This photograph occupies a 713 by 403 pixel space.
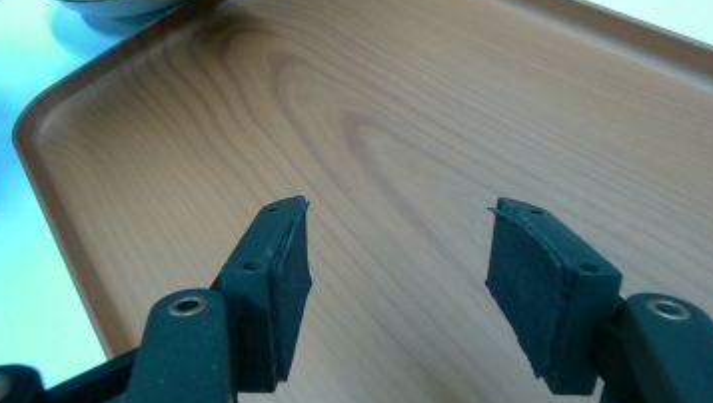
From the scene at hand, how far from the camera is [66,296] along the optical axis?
0.200 m

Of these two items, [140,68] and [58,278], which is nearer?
[58,278]

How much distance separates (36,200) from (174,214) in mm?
92

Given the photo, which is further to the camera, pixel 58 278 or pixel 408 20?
pixel 408 20

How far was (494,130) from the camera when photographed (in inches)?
7.72

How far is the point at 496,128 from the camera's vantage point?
0.196 metres

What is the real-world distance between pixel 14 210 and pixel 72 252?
0.063 metres

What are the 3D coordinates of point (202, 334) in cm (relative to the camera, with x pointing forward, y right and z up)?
(6.2, -2.2, -1.9)

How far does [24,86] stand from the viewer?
11.92 inches

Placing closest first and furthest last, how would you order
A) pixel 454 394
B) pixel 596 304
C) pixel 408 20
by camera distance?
pixel 596 304 → pixel 454 394 → pixel 408 20

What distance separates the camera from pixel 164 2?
0.303 metres

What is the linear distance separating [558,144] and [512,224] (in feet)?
0.362

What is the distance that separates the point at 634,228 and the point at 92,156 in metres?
0.268

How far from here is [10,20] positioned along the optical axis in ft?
1.175

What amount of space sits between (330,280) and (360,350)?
31 millimetres

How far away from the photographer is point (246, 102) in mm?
243

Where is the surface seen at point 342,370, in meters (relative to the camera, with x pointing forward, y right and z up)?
(0.154, -0.005, -0.061)

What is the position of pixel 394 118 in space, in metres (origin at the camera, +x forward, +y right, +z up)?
(0.213, 0.019, 0.040)

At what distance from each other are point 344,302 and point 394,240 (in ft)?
0.106

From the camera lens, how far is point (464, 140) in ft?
0.645

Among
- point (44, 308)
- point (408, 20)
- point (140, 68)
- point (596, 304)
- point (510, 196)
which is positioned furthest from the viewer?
point (140, 68)

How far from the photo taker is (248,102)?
24.3 centimetres

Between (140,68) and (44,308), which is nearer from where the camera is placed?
(44,308)
